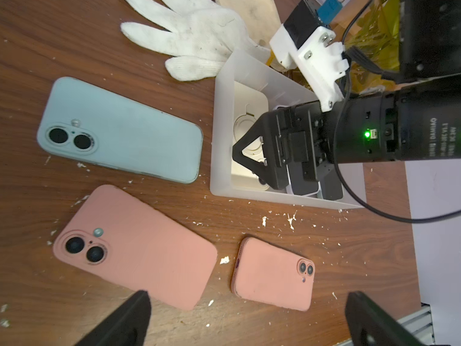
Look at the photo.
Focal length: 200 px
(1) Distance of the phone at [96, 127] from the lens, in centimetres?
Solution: 20.9 centimetres
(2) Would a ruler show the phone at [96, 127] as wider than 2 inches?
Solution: yes
